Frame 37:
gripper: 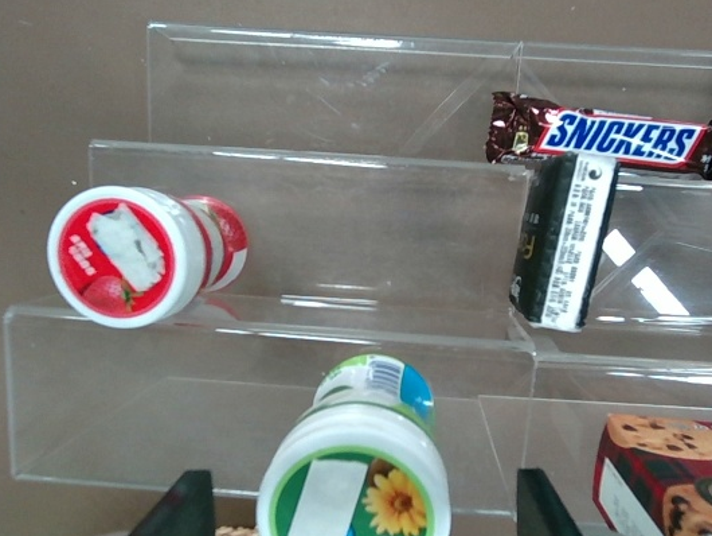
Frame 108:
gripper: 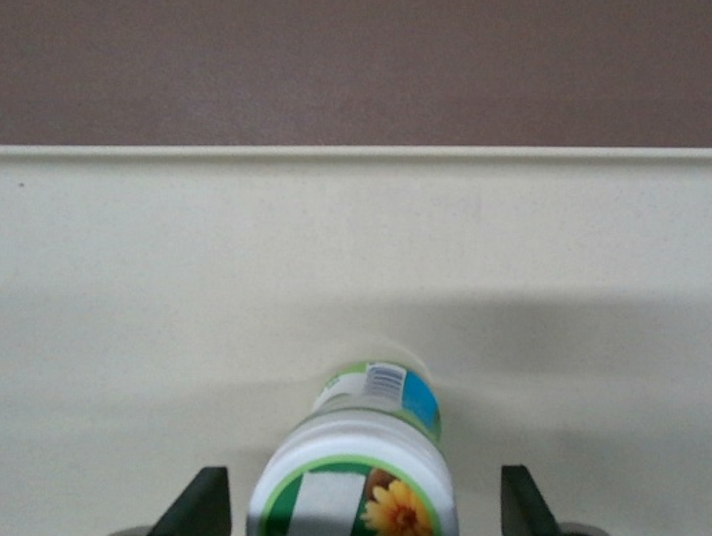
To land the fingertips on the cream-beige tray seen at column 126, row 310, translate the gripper 102mm to the left, 40mm up and 60mm forward.
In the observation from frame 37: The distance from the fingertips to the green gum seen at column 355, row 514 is 15mm.
